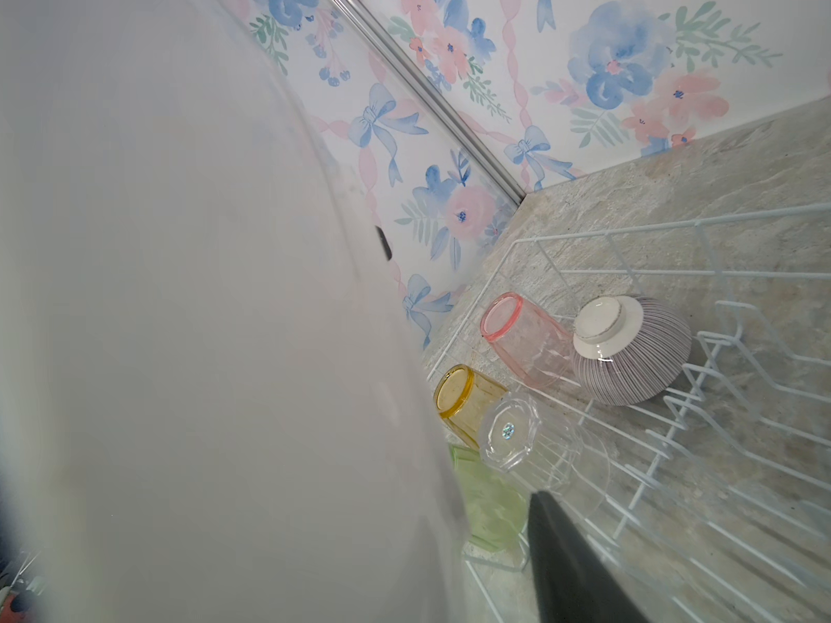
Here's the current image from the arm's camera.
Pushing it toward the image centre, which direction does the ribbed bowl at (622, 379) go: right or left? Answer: Left.
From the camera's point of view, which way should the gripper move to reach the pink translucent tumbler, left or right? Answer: Right.
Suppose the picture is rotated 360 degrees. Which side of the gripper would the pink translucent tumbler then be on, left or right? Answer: Right.
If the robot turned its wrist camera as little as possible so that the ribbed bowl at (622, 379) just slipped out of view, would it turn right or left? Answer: Left.
